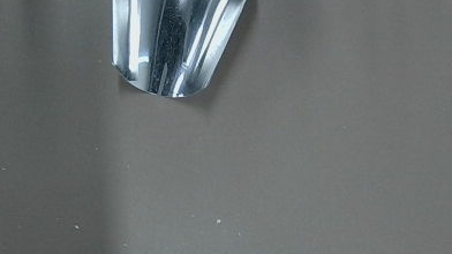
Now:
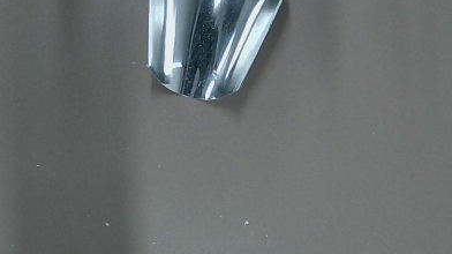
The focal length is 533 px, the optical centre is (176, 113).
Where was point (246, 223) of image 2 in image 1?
[218, 222]
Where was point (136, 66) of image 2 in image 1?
[102, 64]
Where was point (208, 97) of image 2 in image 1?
[176, 94]
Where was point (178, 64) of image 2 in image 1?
[144, 60]
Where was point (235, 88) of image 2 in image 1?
[204, 84]
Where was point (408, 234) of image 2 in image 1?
[382, 228]
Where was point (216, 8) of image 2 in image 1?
[182, 3]
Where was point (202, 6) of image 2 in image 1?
[168, 1]
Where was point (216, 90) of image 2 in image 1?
[184, 87]
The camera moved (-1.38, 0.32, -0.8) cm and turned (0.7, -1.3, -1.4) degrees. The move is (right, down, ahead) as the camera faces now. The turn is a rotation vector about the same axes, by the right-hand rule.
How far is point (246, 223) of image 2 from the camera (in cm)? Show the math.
Match in image 1: (218, 222)
Lens distortion: small
With the camera's turn undone = (218, 222) rotated by (-0.7, 1.3, 1.4) degrees = (228, 230)
Disparity in x = 228 - 246 = -18 px
Pixels from centre = 228 - 176 = 52 px
Depth = (focal length * move right - pixels from centre * move ahead) / disparity = (533 * (-1.38) - 52 * (-0.8)) / (-18) = (-735.54 - (-41.6)) / (-18) = -693.94 / (-18) = 38.6 cm
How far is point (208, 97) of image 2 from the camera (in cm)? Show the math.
Match in image 1: (176, 94)
Lens distortion: small
With the camera's turn undone = (176, 94) rotated by (-0.7, 1.3, 1.4) degrees = (188, 101)
Disparity in x = 188 - 208 = -20 px
Pixels from centre = 188 - 176 = 12 px
Depth = (focal length * move right - pixels from centre * move ahead) / disparity = (533 * (-1.38) - 12 * (-0.8)) / (-20) = (-735.54 - (-9.6)) / (-20) = -725.94 / (-20) = 36.3 cm
